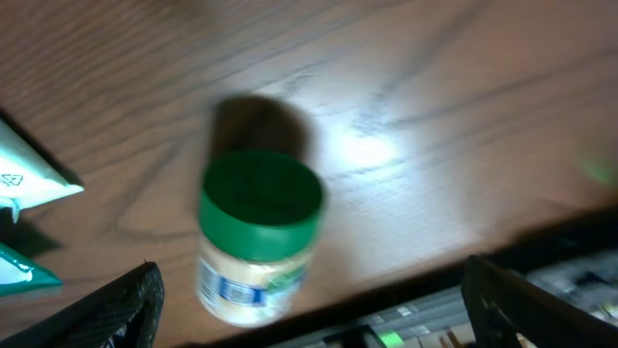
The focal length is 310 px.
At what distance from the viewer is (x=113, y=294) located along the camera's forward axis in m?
0.07

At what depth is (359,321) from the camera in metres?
0.27

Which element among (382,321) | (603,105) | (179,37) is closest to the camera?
(179,37)

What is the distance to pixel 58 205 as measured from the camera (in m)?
0.21

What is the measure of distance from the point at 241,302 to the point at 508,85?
184 millimetres

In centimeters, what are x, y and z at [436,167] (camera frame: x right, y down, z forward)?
(8.5, -0.3, 20.3)

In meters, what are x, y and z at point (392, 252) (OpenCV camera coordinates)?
(0.069, 0.064, 0.249)

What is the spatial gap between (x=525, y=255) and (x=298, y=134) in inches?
8.28

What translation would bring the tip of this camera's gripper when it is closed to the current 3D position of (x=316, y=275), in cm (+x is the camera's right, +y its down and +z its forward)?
(0.9, 5.2, 16.7)

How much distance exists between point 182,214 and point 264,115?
0.313 ft

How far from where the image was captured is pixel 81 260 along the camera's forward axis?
0.787 feet

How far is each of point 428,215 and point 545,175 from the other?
0.08 m

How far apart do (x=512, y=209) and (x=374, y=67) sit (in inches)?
6.07

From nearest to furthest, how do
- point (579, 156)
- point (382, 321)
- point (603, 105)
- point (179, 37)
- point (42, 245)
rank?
1. point (179, 37)
2. point (603, 105)
3. point (579, 156)
4. point (42, 245)
5. point (382, 321)

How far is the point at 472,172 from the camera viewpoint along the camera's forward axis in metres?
0.21

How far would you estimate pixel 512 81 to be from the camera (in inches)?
6.78

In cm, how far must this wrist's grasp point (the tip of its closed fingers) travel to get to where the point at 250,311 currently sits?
7.5

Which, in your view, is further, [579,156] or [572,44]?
[579,156]

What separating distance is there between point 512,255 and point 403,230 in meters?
0.10

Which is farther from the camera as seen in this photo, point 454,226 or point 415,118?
point 454,226

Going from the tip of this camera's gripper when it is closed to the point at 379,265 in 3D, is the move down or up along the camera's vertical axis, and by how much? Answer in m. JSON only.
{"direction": "down", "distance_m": 0.041}

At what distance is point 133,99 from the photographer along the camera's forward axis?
16.9 cm

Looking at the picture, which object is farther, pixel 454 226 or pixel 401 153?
pixel 454 226

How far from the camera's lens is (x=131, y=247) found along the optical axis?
234 mm

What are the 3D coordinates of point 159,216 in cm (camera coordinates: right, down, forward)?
(-10.2, 3.0, 21.7)

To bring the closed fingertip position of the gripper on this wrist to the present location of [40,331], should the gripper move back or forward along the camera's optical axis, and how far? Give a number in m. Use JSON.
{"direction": "back", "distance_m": 0.036}

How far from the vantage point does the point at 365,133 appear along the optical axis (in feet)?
0.61
